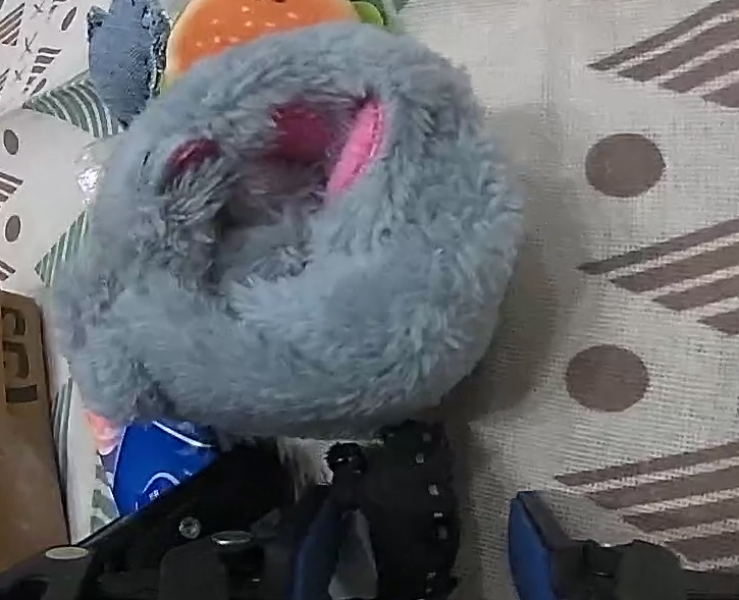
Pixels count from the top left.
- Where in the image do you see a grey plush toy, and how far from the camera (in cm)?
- x=292, y=232, 13.2 centimetres
